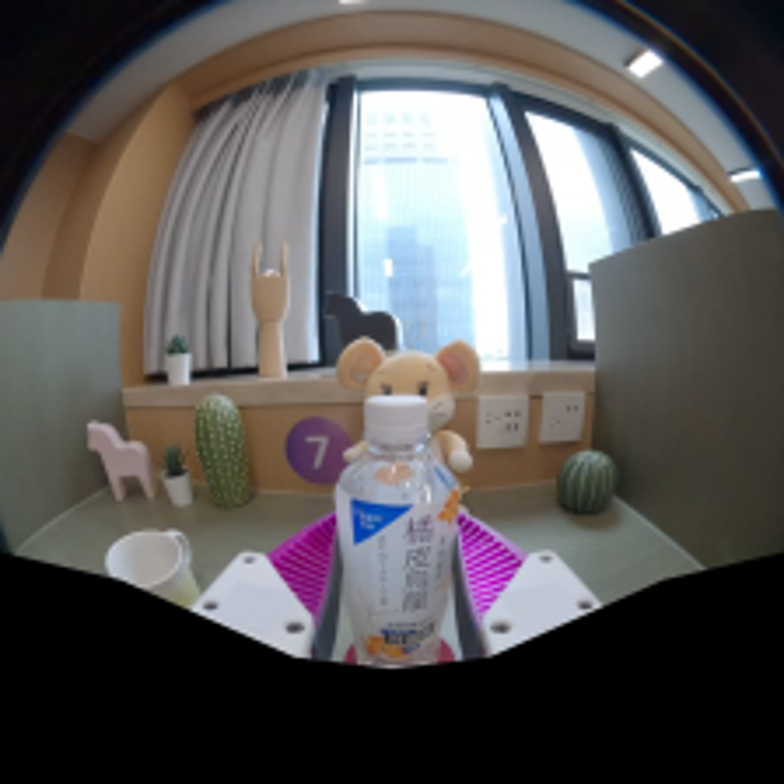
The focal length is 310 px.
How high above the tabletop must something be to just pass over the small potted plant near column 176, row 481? roughly 3.9 in
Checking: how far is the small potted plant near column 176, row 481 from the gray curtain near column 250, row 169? roughly 36.1 in
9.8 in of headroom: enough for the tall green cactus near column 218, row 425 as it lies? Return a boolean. true
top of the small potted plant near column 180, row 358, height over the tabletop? roughly 11.4 in
